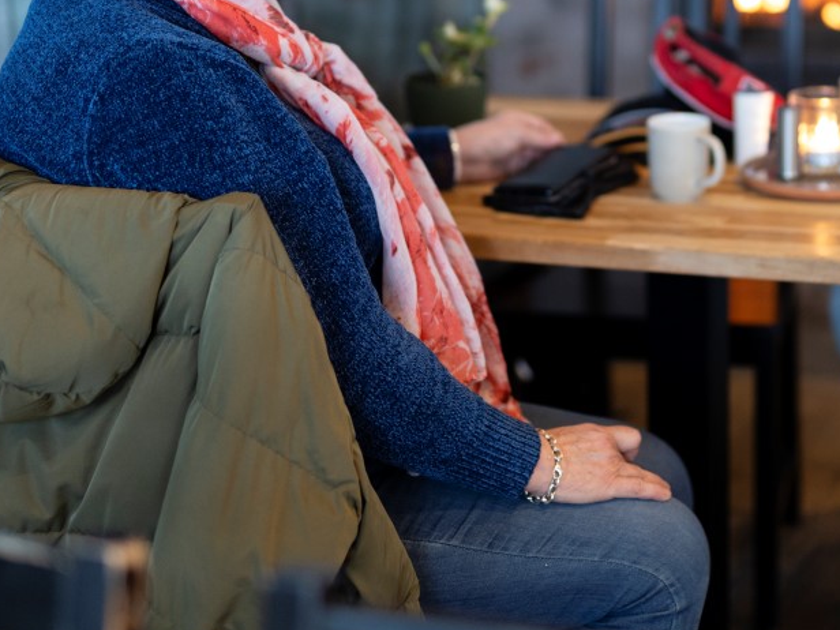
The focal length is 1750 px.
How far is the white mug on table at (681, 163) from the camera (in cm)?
200.8
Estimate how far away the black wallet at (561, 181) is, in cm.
200.6
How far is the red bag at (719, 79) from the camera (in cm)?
225.4
